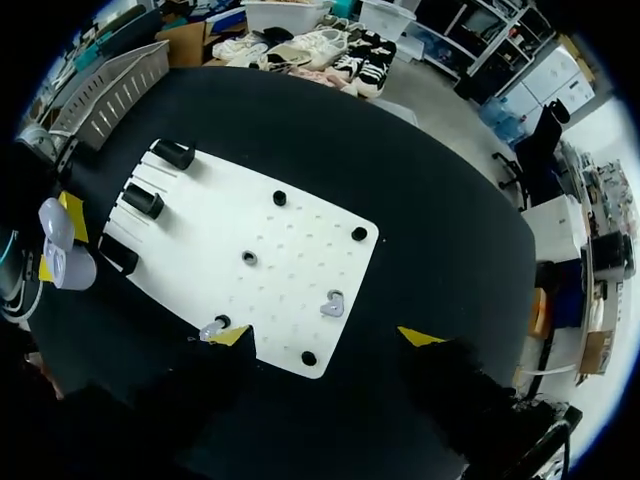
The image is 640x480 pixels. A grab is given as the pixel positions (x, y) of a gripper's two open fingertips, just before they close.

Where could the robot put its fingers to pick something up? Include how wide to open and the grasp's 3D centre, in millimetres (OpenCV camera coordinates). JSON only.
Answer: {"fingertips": [[319, 324], [334, 282]], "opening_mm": 38, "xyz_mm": [2, 44, 174]}

